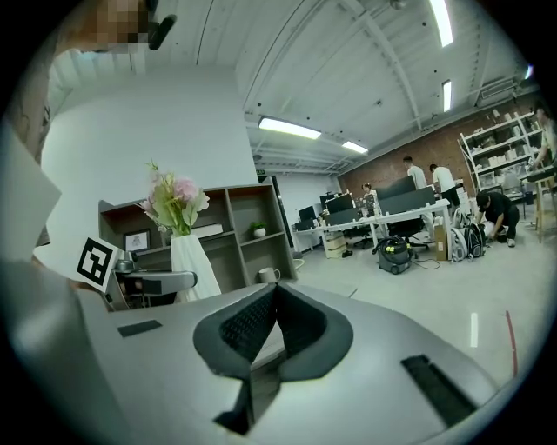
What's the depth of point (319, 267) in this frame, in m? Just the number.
2.66
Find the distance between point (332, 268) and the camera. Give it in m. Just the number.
2.36
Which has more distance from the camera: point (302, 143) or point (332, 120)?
point (302, 143)
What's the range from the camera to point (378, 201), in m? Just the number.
1.83
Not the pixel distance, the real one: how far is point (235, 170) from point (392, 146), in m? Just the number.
5.04
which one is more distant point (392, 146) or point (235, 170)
point (392, 146)
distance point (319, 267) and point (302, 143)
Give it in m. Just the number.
2.93
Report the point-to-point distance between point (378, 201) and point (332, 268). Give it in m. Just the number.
1.47
